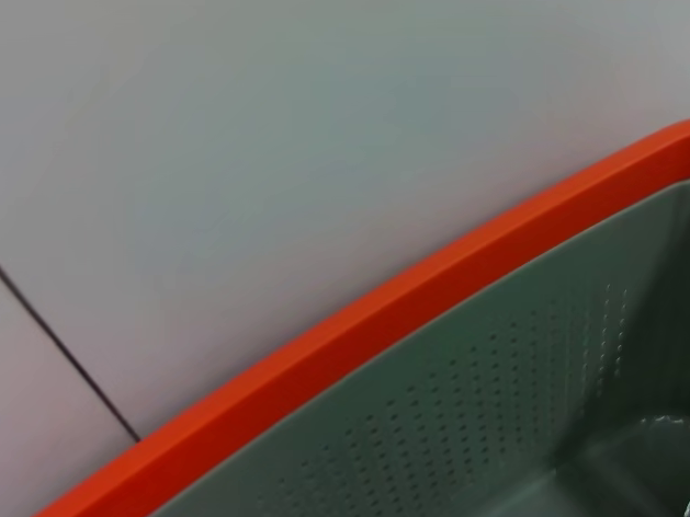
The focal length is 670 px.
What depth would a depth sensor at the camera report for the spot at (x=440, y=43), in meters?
0.212 m
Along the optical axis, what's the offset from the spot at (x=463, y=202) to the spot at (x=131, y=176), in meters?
-0.069 m
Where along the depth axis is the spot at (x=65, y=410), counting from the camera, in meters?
0.227 m
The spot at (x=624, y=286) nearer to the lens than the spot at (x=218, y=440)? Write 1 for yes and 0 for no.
0
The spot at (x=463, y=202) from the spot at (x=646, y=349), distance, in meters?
0.141 m
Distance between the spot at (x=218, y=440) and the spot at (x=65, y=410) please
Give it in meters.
0.057 m
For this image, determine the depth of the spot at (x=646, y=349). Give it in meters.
0.331 m
